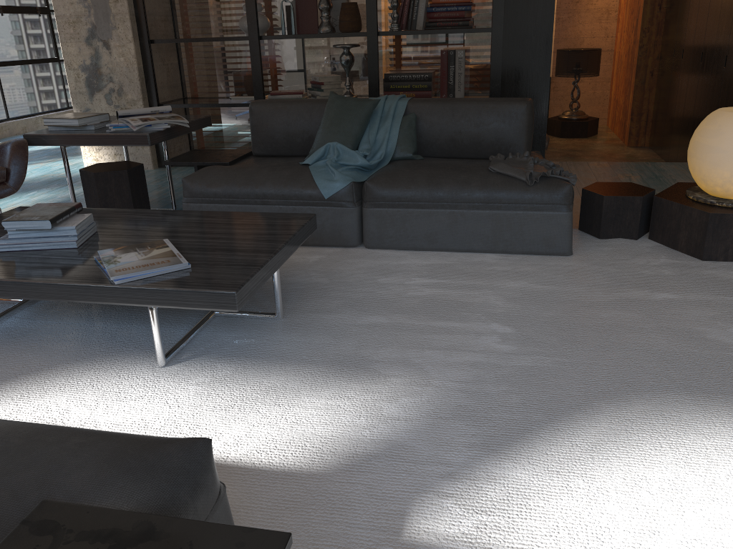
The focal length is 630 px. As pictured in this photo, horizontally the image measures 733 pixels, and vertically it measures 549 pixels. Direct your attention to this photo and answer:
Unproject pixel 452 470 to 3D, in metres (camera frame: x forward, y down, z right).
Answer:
(1.61, 0.50, 0.22)

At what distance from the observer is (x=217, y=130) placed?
5960 millimetres

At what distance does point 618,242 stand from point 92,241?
2463mm

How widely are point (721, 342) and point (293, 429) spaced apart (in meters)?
1.51

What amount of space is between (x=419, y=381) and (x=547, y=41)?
341 cm

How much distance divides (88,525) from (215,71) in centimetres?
539

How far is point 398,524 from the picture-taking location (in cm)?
145

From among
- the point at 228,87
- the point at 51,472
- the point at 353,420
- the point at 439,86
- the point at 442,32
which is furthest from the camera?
the point at 228,87

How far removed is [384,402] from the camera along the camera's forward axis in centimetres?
192

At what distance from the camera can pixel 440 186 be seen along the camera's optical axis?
3.10 metres

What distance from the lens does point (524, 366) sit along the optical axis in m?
2.10

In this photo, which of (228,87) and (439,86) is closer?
(439,86)

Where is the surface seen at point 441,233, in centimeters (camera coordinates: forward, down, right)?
(316, -20, 37)

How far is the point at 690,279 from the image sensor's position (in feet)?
8.99

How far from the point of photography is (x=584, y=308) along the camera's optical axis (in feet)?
8.22

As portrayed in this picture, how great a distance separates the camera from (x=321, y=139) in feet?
11.5

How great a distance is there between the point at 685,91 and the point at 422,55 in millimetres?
3053

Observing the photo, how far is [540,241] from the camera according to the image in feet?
10.1

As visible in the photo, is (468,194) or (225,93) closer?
(468,194)

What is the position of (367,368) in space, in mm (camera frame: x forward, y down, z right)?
(2127, 315, 4)

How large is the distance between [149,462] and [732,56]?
225 inches

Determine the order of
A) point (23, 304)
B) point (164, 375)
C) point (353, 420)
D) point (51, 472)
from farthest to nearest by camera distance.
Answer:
1. point (23, 304)
2. point (164, 375)
3. point (353, 420)
4. point (51, 472)

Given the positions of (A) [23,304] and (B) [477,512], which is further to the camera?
(A) [23,304]
